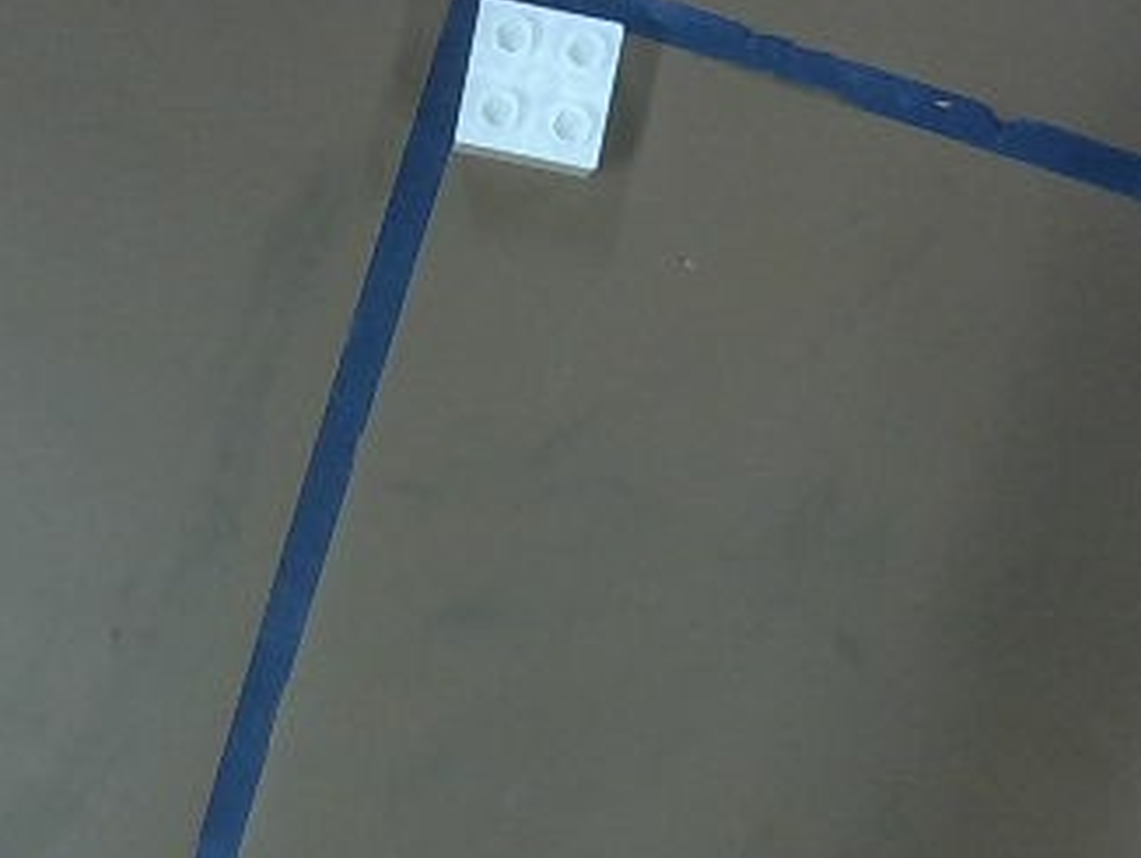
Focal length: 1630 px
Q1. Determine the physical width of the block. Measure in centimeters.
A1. 3.1 centimeters

